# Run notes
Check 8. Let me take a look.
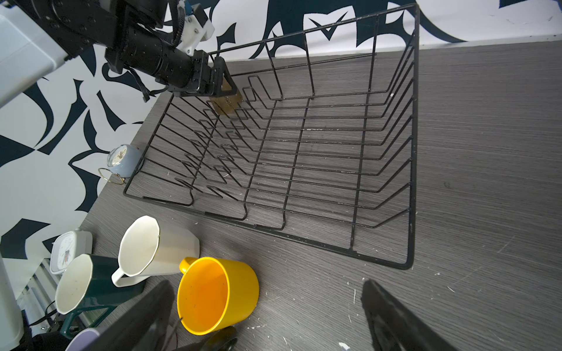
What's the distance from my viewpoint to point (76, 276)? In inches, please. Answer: 13.7
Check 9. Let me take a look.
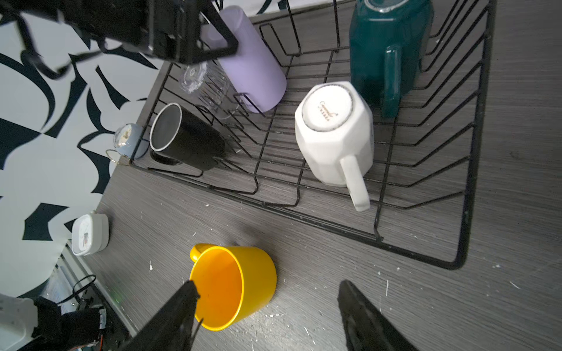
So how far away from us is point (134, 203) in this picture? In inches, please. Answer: 19.9
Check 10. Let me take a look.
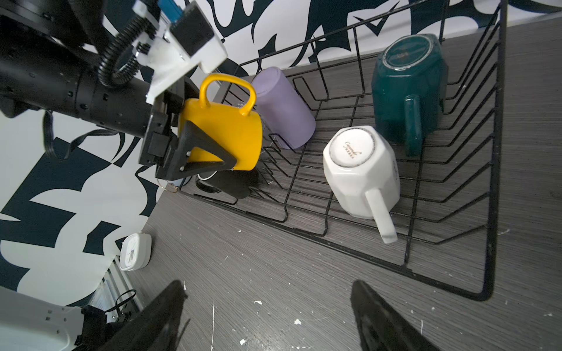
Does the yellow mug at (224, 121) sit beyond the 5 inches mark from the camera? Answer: Yes.
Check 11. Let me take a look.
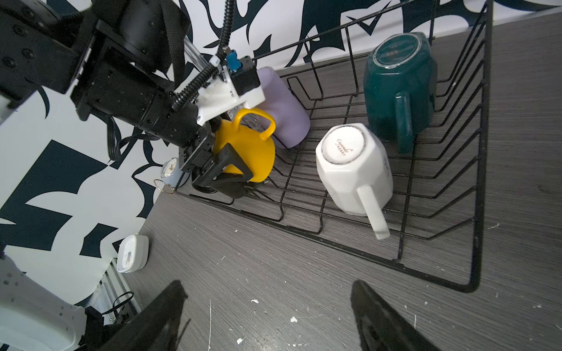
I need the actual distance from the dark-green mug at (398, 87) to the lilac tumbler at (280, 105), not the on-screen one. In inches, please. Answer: 6.7
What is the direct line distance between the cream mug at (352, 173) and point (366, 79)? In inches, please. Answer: 5.3
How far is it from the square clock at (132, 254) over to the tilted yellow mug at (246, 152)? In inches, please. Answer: 19.3
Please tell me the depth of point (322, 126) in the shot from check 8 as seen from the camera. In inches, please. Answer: 15.4
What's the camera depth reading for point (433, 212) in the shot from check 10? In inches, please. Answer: 10.2
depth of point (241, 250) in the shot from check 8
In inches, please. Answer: 14.0
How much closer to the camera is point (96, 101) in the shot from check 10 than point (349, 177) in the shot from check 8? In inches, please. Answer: 6.0
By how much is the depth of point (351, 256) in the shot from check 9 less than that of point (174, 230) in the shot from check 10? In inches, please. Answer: 11.7
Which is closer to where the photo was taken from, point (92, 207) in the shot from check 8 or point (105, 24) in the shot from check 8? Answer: point (105, 24) in the shot from check 8
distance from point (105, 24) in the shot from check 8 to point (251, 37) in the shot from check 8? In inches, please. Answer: 15.9
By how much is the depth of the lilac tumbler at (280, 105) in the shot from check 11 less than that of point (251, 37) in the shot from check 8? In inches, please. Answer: 8.9
